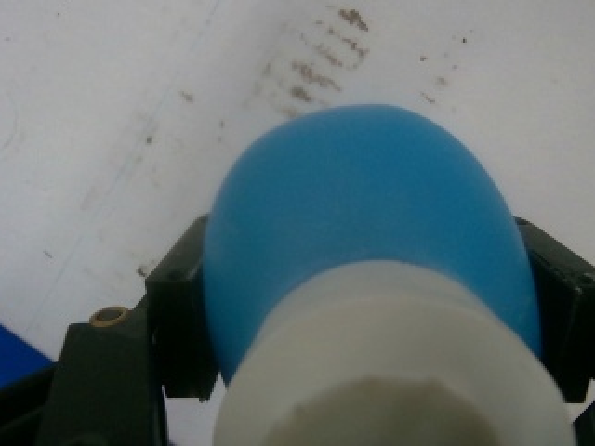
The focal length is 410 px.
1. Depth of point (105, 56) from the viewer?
219 mm.
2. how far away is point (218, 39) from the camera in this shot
211 mm.
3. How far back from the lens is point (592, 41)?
191 mm.
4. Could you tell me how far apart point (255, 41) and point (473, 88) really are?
114 mm.
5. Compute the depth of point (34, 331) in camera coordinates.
255 mm.
